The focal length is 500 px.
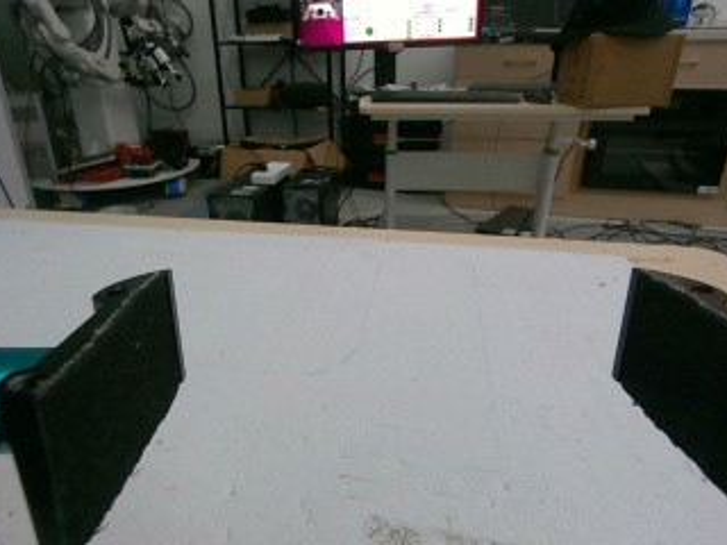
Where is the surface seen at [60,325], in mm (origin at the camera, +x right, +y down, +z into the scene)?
(-193, 34, 305)

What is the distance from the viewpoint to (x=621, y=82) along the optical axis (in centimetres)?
132.9

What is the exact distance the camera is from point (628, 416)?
23.6 cm

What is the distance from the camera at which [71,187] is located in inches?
101.59

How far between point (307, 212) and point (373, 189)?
4.072 ft

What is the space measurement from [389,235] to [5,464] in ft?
1.24

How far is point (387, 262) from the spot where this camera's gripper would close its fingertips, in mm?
285

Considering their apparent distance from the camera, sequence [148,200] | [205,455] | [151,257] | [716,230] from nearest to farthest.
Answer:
1. [205,455]
2. [151,257]
3. [716,230]
4. [148,200]

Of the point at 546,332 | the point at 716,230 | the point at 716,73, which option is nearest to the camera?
the point at 546,332

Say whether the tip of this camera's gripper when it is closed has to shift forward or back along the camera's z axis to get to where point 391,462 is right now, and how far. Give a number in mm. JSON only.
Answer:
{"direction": "forward", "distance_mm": 96}

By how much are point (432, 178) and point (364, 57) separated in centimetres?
158.2

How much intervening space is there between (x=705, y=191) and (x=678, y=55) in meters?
1.35

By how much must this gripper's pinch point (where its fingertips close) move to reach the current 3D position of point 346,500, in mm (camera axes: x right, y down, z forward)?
(-11, 82, 77)

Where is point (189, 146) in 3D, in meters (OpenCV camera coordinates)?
(-1.154, -0.836, 3.222)

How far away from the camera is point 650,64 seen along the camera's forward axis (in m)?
1.32

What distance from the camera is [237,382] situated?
10.06 inches

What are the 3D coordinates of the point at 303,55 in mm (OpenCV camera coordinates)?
(-395, -1414, 3190)

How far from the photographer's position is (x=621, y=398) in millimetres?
247

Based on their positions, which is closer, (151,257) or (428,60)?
(151,257)

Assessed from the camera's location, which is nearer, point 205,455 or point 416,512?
point 416,512

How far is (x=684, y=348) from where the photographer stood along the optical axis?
0.280ft

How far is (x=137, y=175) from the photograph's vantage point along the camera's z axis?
109.57 inches

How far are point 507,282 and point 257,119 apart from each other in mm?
3232

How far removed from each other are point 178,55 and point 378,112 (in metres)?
2.16

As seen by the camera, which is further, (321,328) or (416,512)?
(321,328)

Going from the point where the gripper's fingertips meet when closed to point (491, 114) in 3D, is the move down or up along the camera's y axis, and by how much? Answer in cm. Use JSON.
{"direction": "up", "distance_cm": 44.5}

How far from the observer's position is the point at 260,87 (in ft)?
10.33
